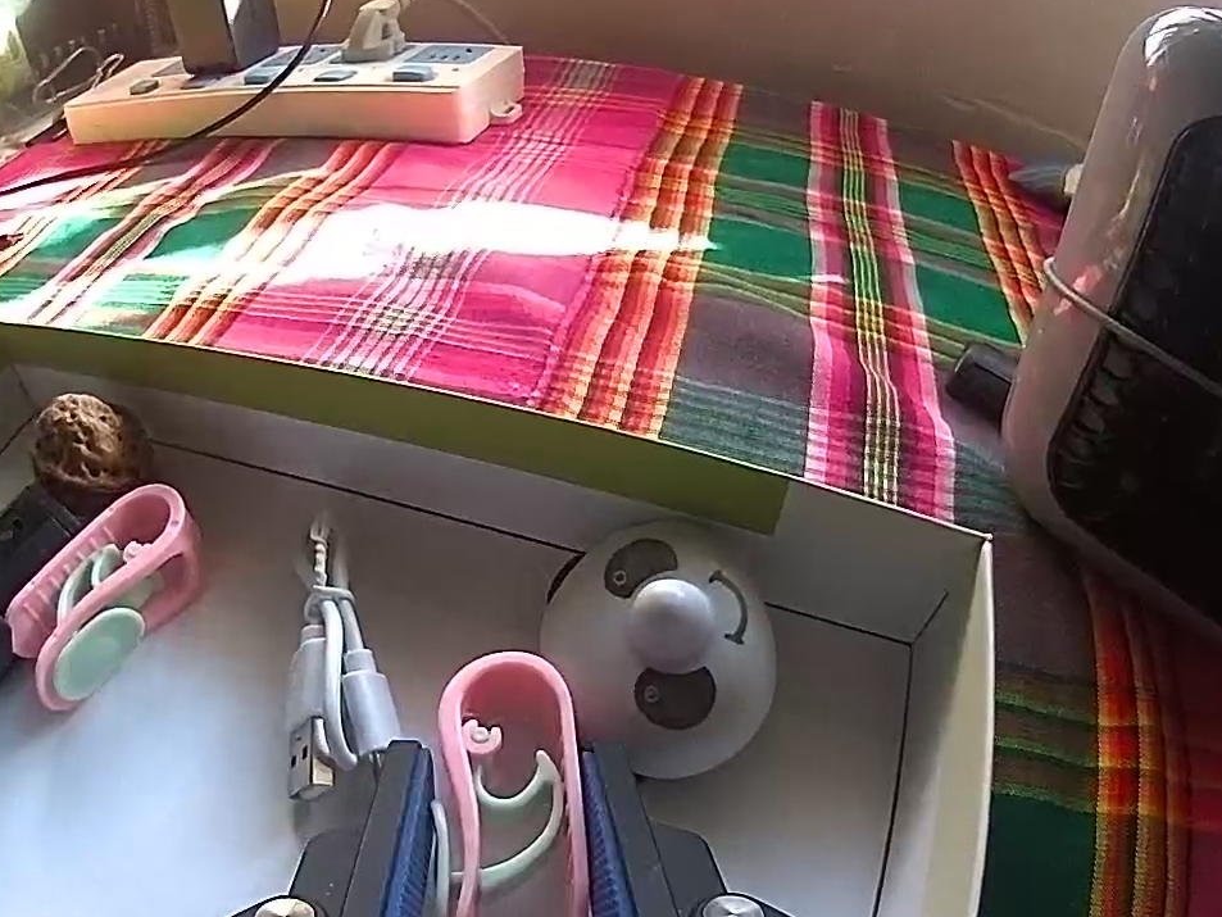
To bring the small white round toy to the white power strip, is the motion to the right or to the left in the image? left
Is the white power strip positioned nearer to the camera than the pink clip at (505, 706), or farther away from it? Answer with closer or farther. farther
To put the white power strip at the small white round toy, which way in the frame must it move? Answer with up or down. down
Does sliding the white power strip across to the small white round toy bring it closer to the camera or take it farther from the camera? closer
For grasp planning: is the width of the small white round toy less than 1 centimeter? no
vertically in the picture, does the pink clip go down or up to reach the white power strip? up
